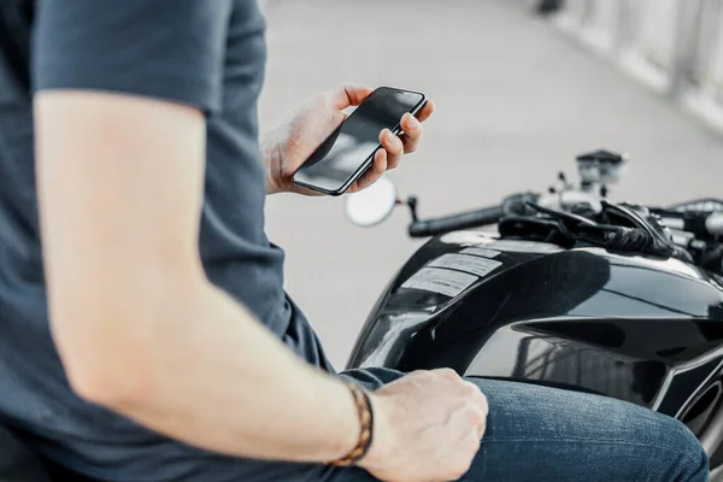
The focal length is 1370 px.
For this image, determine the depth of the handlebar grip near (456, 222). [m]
about 1.673 m
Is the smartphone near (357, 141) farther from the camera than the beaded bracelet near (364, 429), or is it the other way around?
the smartphone
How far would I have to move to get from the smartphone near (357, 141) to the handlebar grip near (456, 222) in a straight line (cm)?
about 34.3 cm
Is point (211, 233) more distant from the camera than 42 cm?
yes
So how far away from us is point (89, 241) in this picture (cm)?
about 89.5 cm
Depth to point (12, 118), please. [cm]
about 95.2 cm
